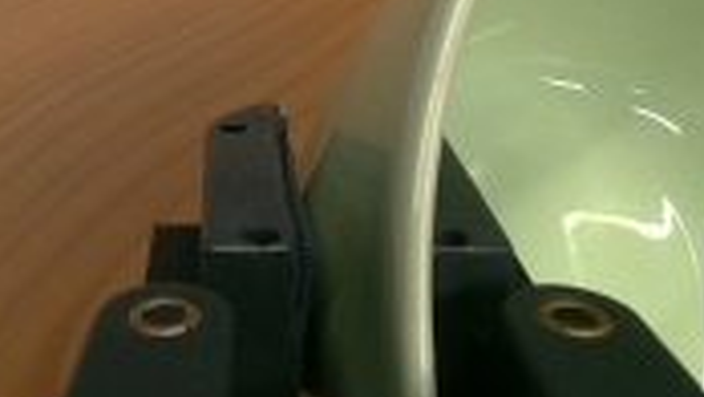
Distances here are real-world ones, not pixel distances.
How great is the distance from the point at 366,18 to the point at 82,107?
3.01 inches

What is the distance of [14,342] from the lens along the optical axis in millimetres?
175

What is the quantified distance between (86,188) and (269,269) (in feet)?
0.40

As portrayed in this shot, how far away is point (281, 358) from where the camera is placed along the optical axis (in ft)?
0.26

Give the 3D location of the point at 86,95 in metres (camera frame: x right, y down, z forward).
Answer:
(-0.060, -0.023, 0.193)

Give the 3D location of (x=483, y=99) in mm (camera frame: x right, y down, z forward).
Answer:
(21, -16, 146)

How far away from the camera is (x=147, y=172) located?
19.4 centimetres

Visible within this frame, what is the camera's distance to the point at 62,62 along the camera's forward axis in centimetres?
19.2

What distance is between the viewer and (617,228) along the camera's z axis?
159 millimetres

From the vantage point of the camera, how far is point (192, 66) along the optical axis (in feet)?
0.67

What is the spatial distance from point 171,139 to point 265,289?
125 millimetres

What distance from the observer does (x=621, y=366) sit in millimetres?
66

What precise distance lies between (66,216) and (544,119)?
10.1cm

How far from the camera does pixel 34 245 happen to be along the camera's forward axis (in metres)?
0.18

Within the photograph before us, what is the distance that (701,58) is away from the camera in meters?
0.15

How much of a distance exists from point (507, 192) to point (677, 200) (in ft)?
0.10

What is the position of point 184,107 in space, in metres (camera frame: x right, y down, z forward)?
(-0.039, -0.021, 0.201)
